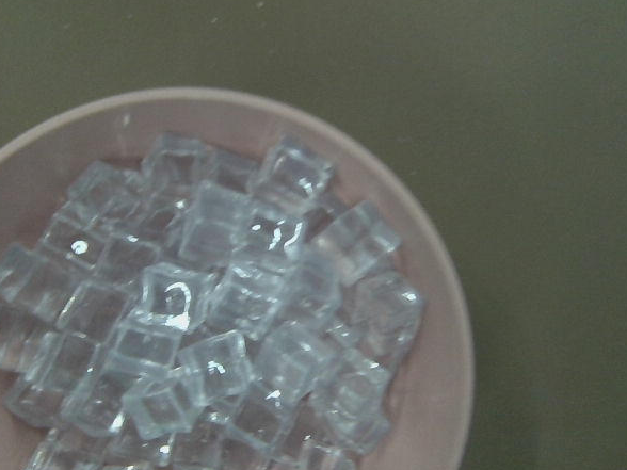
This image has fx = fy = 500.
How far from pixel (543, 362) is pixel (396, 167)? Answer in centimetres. Estimated: 13.8 centimetres.
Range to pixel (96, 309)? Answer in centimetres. 19.7 centimetres.
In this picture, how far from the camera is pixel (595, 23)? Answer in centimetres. 28.1 centimetres or so.
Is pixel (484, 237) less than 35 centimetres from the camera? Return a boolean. True
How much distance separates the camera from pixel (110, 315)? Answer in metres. It's 0.198 metres away.
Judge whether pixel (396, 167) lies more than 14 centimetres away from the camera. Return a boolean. True
